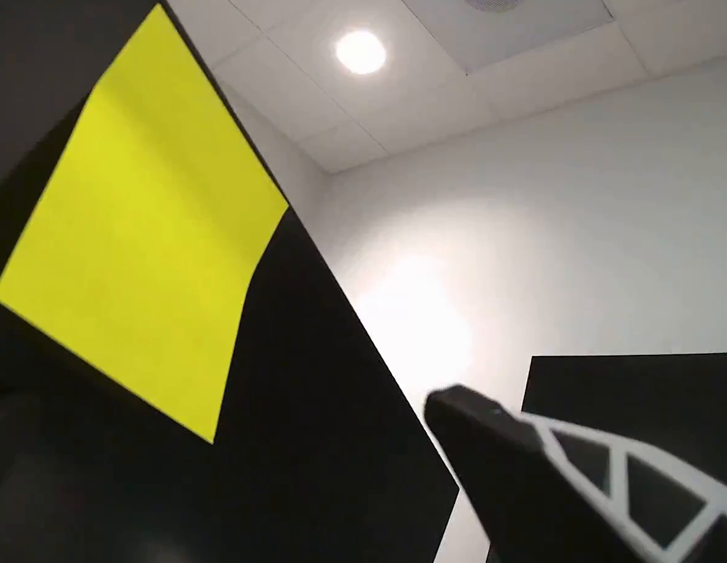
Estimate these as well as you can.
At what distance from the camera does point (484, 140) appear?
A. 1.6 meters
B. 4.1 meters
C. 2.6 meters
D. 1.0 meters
C. 2.6 meters
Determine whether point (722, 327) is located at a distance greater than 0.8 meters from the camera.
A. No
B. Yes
B. Yes
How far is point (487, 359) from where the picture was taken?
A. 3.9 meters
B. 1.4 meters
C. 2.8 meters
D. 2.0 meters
D. 2.0 meters
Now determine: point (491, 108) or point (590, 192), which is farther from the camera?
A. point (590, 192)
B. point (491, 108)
B. point (491, 108)
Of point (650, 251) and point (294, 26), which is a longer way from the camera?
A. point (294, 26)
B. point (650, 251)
A. point (294, 26)
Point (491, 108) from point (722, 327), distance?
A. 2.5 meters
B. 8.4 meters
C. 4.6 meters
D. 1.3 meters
D. 1.3 meters
